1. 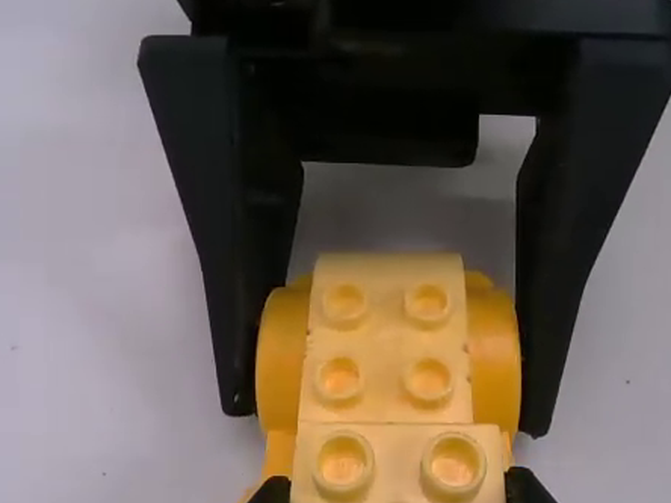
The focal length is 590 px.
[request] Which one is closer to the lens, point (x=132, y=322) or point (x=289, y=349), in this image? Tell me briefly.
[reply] It's point (x=289, y=349).
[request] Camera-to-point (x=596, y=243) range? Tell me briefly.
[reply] Maybe 110 mm.
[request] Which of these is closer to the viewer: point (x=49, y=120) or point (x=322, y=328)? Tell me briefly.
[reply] point (x=322, y=328)
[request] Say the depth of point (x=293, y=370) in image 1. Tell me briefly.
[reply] Maybe 117 mm.
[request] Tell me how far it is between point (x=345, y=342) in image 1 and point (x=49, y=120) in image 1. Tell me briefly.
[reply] Roughly 161 mm.
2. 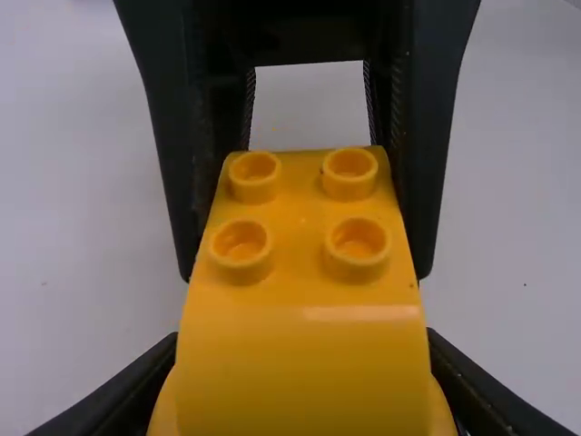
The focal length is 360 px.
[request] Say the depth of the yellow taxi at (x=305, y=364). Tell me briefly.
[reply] Around 47 mm.
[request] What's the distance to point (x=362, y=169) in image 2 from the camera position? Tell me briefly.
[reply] Maybe 68 mm.
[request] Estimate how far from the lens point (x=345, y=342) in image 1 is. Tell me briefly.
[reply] Maybe 110 mm.
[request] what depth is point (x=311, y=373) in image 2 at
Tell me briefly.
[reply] Looks like 47 mm.
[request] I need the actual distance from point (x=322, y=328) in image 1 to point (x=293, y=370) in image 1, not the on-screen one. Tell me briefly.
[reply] Roughly 11 mm.
